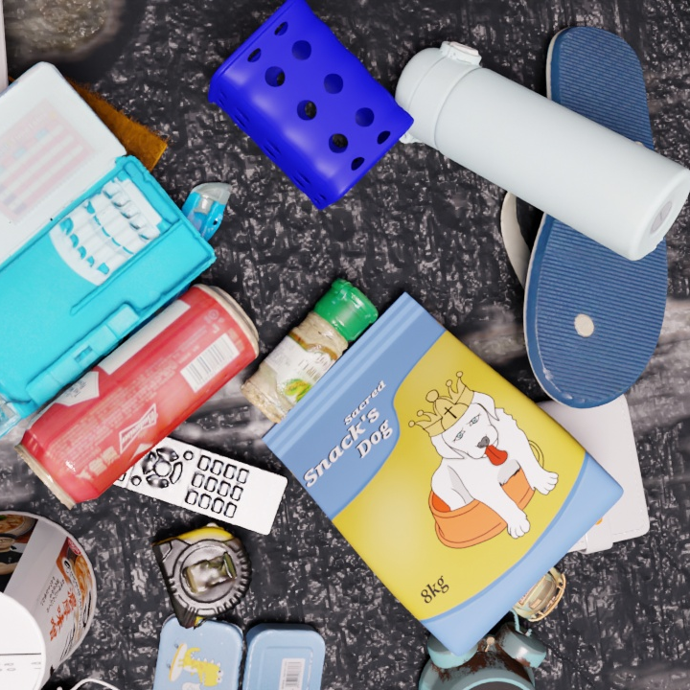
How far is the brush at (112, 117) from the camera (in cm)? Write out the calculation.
Edges: (66, 78), (159, 157)
Physical size parallel to the image plane ≈ 8.6 cm
Size in pixels = √((159 − 66)² + (157 − 78)²) = 122 px
Focal length ≈ 880 px
Depth = focal length × physical size ÷ size in pixels = 880 × 8.6 ÷ 122 = 62.0 cm
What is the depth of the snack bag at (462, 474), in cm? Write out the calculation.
Edges: (332, 366), (545, 574)
Physical size parallel to the image plane ≈ 20.8 cm
Size in pixels = √((545 − 332)² + (574 − 366)²) = 298 px
Depth = focal length × physical size ÷ size in pixels = 880 × 20.8 ÷ 298 = 61.4 cm
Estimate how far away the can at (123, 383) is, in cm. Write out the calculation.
Edges: (40, 479), (238, 304)
Physical size parallel to the image plane ≈ 17.7 cm
Size in pixels = √((238 − 40)² + (479 − 304)²) = 264 px
Depth = focal length × physical size ÷ size in pixels = 880 × 17.7 ÷ 264 = 59.0 cm
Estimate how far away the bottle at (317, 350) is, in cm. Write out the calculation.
Edges: (362, 292), (254, 406)
Physical size parallel to the image plane ≈ 11.3 cm
Size in pixels = √((362 − 254)² + (406 − 292)²) = 157 px
Depth = focal length × physical size ÷ size in pixels = 880 × 11.3 ÷ 157 = 63.3 cm
